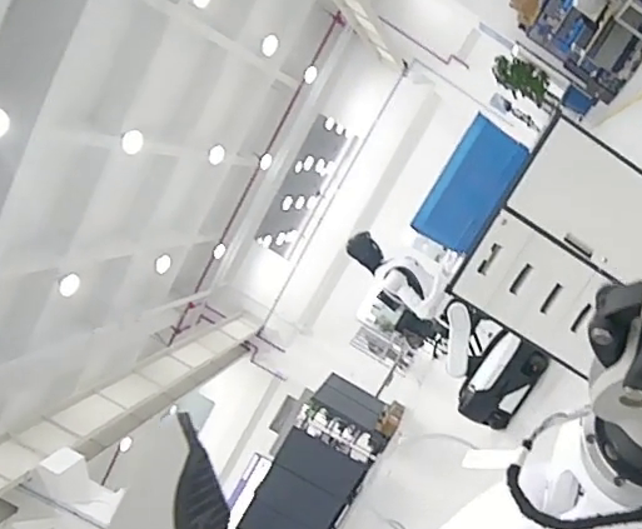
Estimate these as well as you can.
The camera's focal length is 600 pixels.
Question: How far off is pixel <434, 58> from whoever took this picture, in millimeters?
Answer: 7779

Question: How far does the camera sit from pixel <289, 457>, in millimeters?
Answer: 6329

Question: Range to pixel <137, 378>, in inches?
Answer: 318

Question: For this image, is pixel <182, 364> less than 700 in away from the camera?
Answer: Yep.

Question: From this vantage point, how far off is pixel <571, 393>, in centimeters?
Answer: 322

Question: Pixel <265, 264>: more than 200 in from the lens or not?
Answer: Yep.

